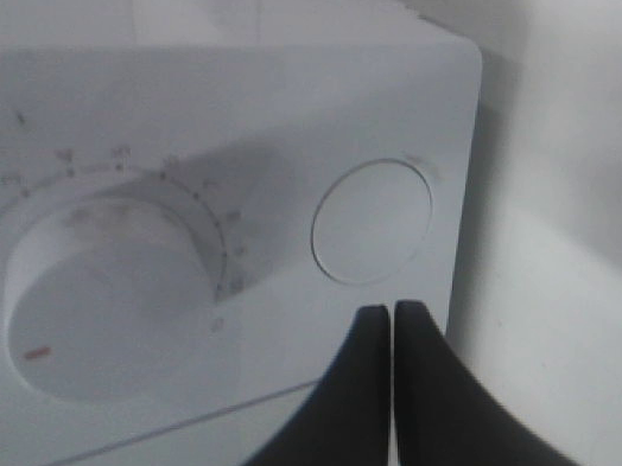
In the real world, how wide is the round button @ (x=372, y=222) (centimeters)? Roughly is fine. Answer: 4
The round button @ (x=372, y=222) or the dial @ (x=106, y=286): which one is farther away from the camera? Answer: round button
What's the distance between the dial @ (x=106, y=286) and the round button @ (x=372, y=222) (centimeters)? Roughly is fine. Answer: 7
